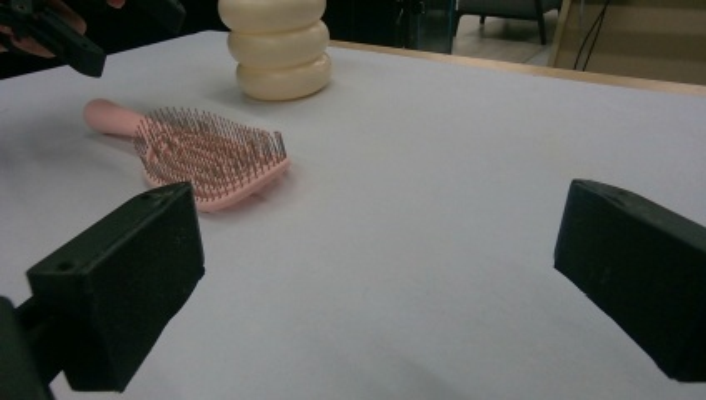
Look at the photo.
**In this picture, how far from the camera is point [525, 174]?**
23.6 centimeters

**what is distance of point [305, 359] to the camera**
14.3 centimeters

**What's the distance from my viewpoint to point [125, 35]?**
116.3 centimeters

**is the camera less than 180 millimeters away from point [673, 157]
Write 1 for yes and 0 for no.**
0

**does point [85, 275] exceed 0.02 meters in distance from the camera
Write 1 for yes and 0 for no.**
1

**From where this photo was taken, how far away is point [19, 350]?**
4.6 centimeters

